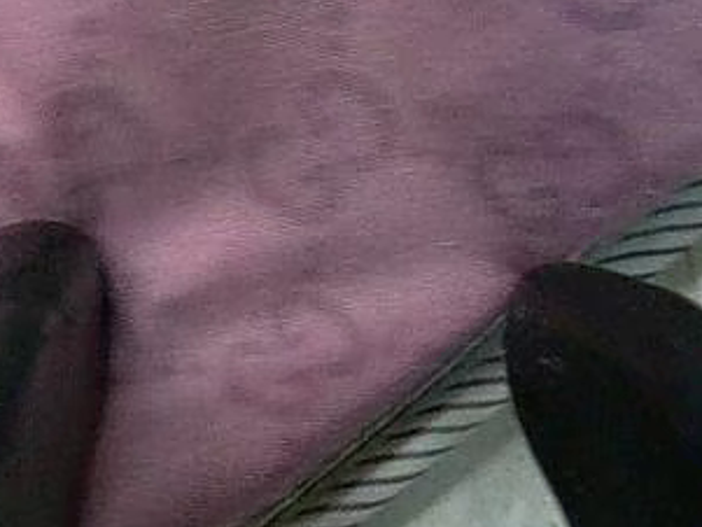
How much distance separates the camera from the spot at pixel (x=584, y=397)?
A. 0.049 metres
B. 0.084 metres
B.
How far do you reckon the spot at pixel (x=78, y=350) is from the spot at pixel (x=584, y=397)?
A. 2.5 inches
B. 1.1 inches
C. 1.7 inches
C.
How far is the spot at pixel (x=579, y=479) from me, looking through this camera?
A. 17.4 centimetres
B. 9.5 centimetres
B.
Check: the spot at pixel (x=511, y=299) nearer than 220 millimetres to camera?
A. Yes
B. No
A.
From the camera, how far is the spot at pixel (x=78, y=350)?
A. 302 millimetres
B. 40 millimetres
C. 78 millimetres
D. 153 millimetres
C.
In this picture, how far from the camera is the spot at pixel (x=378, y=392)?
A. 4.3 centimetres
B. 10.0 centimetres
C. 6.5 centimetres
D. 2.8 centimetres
B.
